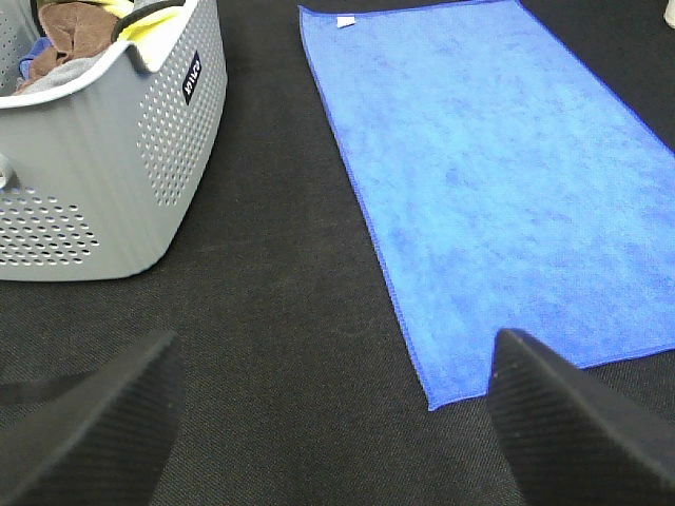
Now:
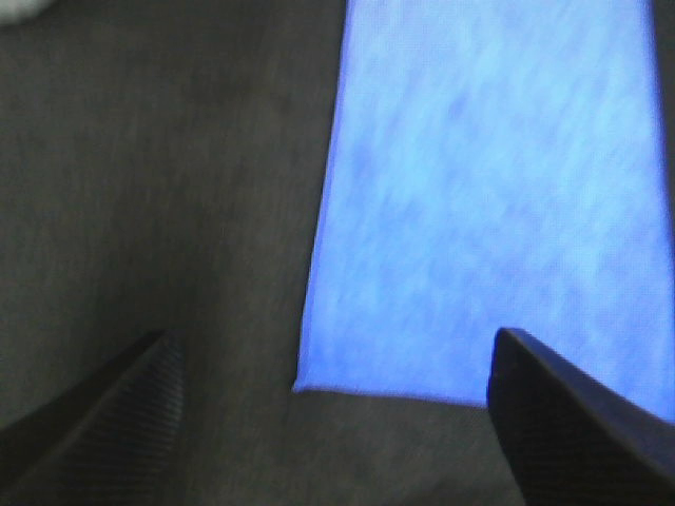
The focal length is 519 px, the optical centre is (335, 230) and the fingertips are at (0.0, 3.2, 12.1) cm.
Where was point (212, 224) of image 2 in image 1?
[317, 323]
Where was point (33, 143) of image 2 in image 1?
[192, 325]
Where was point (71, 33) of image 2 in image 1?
[187, 257]
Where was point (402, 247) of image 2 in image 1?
[462, 280]
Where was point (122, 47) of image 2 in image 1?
[219, 251]
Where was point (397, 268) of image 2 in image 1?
[465, 296]
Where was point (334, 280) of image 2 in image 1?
[421, 323]
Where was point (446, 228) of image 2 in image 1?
[489, 253]
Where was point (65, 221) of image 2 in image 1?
[228, 362]
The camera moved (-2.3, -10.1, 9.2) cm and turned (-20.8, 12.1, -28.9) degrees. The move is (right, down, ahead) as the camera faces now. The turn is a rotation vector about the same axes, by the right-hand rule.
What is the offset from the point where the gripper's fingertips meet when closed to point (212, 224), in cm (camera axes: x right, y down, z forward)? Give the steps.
Same point in image 1: (317, 323)
Lens distortion: small
Without the rotation = (317, 323) rotated by (20.8, -12.1, 28.9) degrees = (211, 90)
Parallax in y = 90 - 224 = -134 px
Pixels from centre = 90 - 230 = -140 px
Depth = (focal length × move down - pixels from centre × move ahead) / parallax = (519 × (-10.1) - (-140) × 9.2) / (-134) = (-5241.9 - (-1288)) / (-134) = -3953.9 / (-134) = 29.5 cm
Right of the camera = (x - centre x) × depth / focal length = (212 - 335) × 29.5 / 519 = -7.0 cm
Down from the camera = (y - centre y) × depth / focal length = (224 - 230) × 29.5 / 519 = -0.3 cm
From the fingertips = (right, down, depth) - fingertips = (-7.0, -0.3, 29.5) - (0.0, 3.2, 12.1) = (-7.0, -3.5, 17.4) cm
Between the fingers? no
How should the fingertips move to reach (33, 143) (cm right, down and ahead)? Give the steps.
Same point in image 1: (192, 325)
Lens distortion: small
Without the rotation = (192, 325) rotated by (20.8, -12.1, 28.9) degrees = (80, 20)
Parallax in y = 20 - 143 = -123 px
Pixels from centre = 20 - 230 = -210 px
Depth = (focal length × move down - pixels from centre × move ahead) / parallax = (519 × (-10.1) - (-210) × 9.2) / (-123) = (-5241.9 - (-1932)) / (-123) = -3309.9 / (-123) = 26.9 cm
Right of the camera ≈ -15.5 cm
Down from the camera ≈ -4.4 cm
From the fingertips = (right, down, depth) - fingertips = (-15.5, -4.4, 26.9) - (0.0, 3.2, 12.1) = (-15.5, -7.6, 14.8) cm
Between the fingers? no
